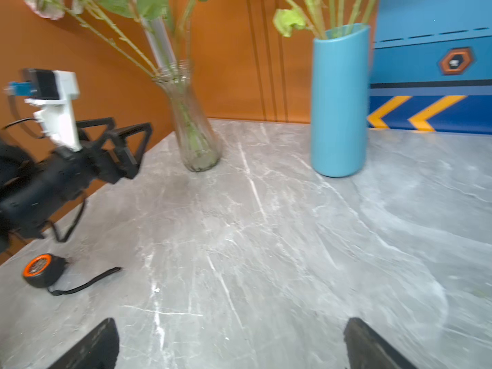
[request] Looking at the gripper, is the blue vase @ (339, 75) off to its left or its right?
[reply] Right.
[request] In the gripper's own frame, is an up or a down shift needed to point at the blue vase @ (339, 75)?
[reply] Up.
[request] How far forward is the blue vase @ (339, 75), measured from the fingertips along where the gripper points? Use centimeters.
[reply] About 30.7 cm.
